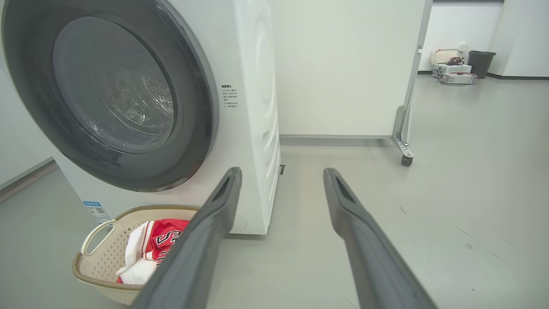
The distance from the camera to the surface at column 98, row 250 is 52 cm.
Going straight from the surface at column 98, row 250 to the surface at column 107, row 168 covers 21 cm.
From the viewpoint of this photo, the surface at column 57, row 56 is 42 cm away.
Along the camera's viewing axis, the surface at column 386, row 20 is 80 cm out.
Looking through the camera, the surface at column 256, row 224 is about 64 cm away.
The surface at column 482, row 83 appears at a camera distance of 221 cm.
